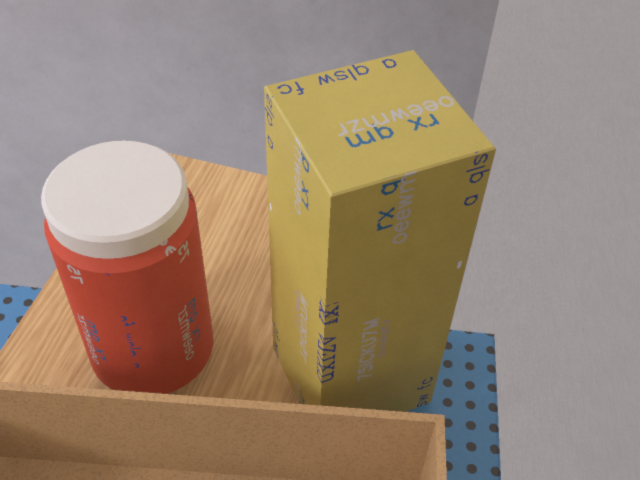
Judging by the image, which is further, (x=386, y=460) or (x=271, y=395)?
(x=271, y=395)

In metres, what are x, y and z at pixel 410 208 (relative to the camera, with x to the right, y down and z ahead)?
(0.036, -0.012, 0.314)

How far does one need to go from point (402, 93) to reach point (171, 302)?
156 millimetres

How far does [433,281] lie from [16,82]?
1.954 feet

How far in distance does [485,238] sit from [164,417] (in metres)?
1.482

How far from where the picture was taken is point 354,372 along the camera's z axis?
0.392m

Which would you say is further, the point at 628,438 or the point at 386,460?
the point at 628,438

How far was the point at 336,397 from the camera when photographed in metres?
0.403

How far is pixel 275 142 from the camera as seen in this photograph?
0.339 m

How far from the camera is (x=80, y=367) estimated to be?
46.5 centimetres

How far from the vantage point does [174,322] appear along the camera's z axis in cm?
40.6

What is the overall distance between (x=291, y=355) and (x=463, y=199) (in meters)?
0.154

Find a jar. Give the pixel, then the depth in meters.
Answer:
(131, 264), 0.364 meters

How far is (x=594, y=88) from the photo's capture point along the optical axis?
215.7 cm

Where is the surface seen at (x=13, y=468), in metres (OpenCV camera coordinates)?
(-0.162, 0.120, 0.420)

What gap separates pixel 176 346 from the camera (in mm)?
421

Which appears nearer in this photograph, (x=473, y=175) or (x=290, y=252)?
(x=473, y=175)

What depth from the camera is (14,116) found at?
0.838m
